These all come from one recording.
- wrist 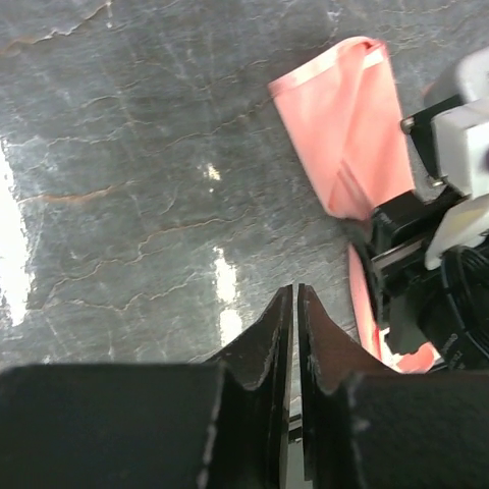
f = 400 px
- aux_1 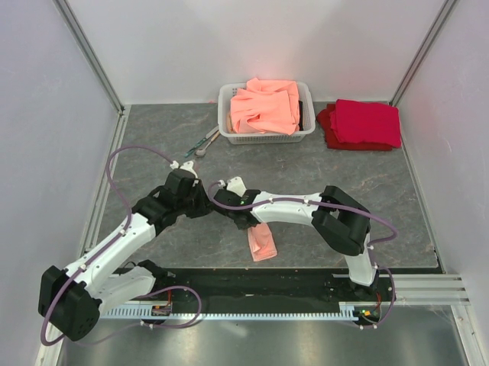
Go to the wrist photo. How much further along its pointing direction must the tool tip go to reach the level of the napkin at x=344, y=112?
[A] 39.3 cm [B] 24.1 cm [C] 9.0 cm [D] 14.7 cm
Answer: D
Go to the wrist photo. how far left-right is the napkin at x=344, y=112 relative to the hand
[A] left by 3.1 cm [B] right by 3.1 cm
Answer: B
